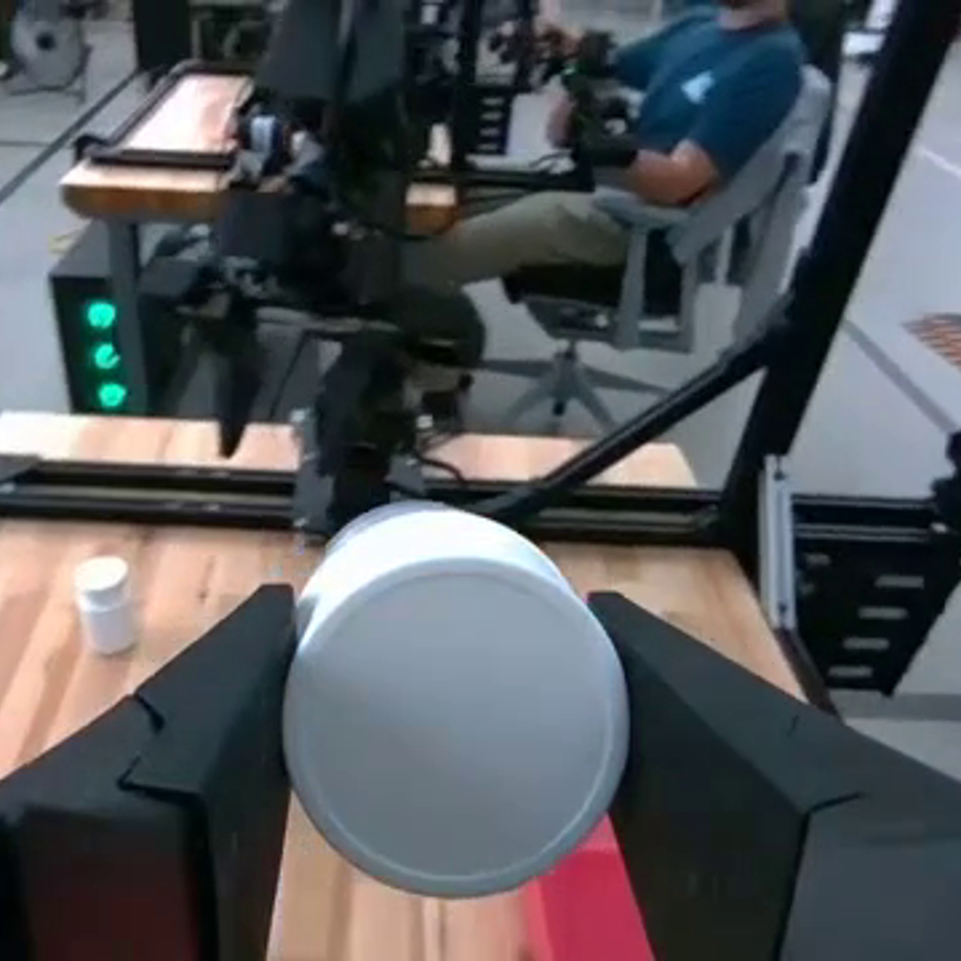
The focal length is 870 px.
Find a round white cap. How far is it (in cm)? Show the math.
Position in the image: (455, 690)
Endpoints: (346, 576), (558, 858)
Size in the image = sqrt((558 - 346)^2 + (858 - 576)^2) = 353 px
True size ≈ 3.5 cm
Distance = focal length * true size / size in the image = 870 * 3.5 / 353 = 8.6 cm
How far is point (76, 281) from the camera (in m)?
2.172
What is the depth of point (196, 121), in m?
2.025
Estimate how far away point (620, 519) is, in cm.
85.3
